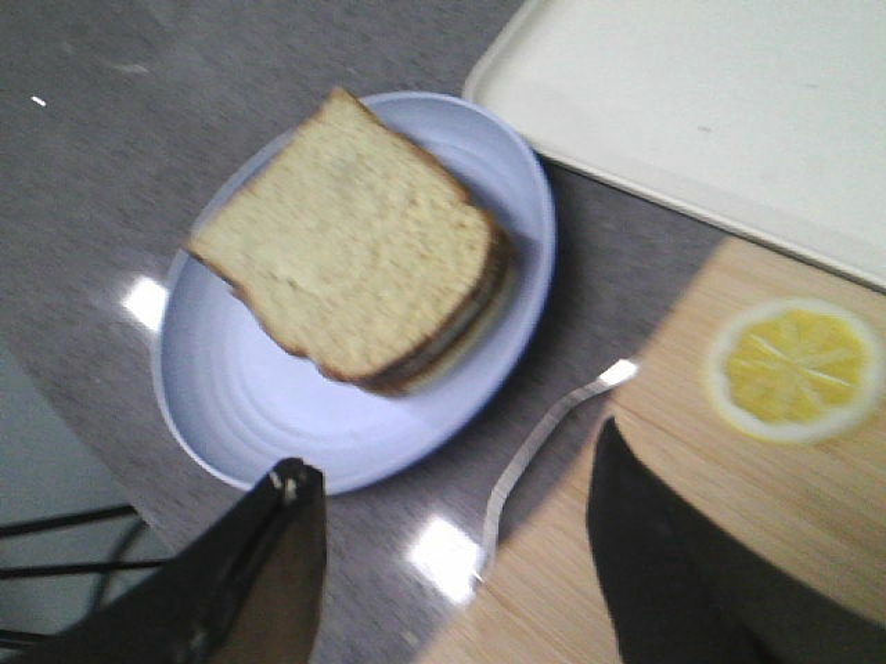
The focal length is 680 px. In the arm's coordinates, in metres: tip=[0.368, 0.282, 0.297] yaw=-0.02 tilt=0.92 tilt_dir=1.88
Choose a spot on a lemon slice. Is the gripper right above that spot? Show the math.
Lemon slice: pixel (795, 370)
Spot straight below the gripper: (638, 599)
Offset right in the picture ≈ 0.071 m
Offset up in the picture ≈ 0.072 m
Picture right, in the arm's axes = (cos(yaw), sin(yaw)) = (cos(-0.02), sin(-0.02)) = (1.000, -0.020)
Picture up, in the arm's axes = (-sin(yaw), cos(yaw)) = (0.020, 1.000)
Move = offset right * picture right + offset up * picture up = 0.071 * (1.000, -0.020) + 0.072 * (0.020, 1.000) = (0.072, 0.071) m
New position = tip + move = (0.368, 0.282) + (0.072, 0.071) = (0.440, 0.353) m
Distance to move = sqrt(0.072^2 + 0.071^2) = 0.101 m
Lined up (within 0.02 m)? 0.101 >= 0.02, so no
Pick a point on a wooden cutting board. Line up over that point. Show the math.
Wooden cutting board: pixel (807, 505)
Spot straight below the gripper: (638, 599)
Offset right in the picture ≈ 0.063 m
Offset up in the picture ≈ 0.026 m
Picture right, in the arm's axes = (cos(yaw), sin(yaw)) = (cos(-0.02), sin(-0.02)) = (1.000, -0.020)
Picture up, in the arm's axes = (-sin(yaw), cos(yaw)) = (0.020, 1.000)
Move = offset right * picture right + offset up * picture up = 0.063 * (1.000, -0.020) + 0.026 * (0.020, 1.000) = (0.064, 0.025) m
New position = tip + move = (0.368, 0.282) + (0.064, 0.025) = (0.432, 0.307) m
Distance to move = sqrt(0.064^2 + 0.025^2) = 0.069 m
Lined up before the move (within 0.02 m)? 0.069 >= 0.02, so no
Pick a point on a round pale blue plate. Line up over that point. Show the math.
Round pale blue plate: pixel (244, 404)
Spot straight below the gripper: (638, 599)
Offset right in the picture ≈ -0.191 m
Offset up in the picture ≈ 0.105 m
Picture right, in the arm's axes = (cos(yaw), sin(yaw)) = (cos(-0.02), sin(-0.02)) = (1.000, -0.020)
Picture up, in the arm's axes = (-sin(yaw), cos(yaw)) = (0.020, 1.000)
Move = offset right * picture right + offset up * picture up = -0.191 * (1.000, -0.020) + 0.105 * (0.020, 1.000) = (-0.189, 0.109) m
New position = tip + move = (0.368, 0.282) + (-0.189, 0.109) = (0.179, 0.391) m
Distance to move = sqrt((-0.189)^2 + 0.109^2) = 0.218 m
Lined up before the move (within 0.02 m)? 0.218 >= 0.02, so no
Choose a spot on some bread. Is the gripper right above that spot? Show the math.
Bread: pixel (355, 248)
Spot straight below the gripper: (638, 599)
Offset right in the picture ≈ -0.094 m
Offset up in the picture ≈ 0.147 m
Picture right, in the arm's axes = (cos(yaw), sin(yaw)) = (cos(-0.02), sin(-0.02)) = (1.000, -0.020)
Picture up, in the arm's axes = (-sin(yaw), cos(yaw)) = (0.020, 1.000)
Move = offset right * picture right + offset up * picture up = -0.094 * (1.000, -0.020) + 0.147 * (0.020, 1.000) = (-0.091, 0.149) m
New position = tip + move = (0.368, 0.282) + (-0.091, 0.149) = (0.277, 0.431) m
Distance to move = sqrt((-0.091)^2 + 0.149^2) = 0.175 m
Lined up (within 0.02 m)? 0.175 >= 0.02, so no
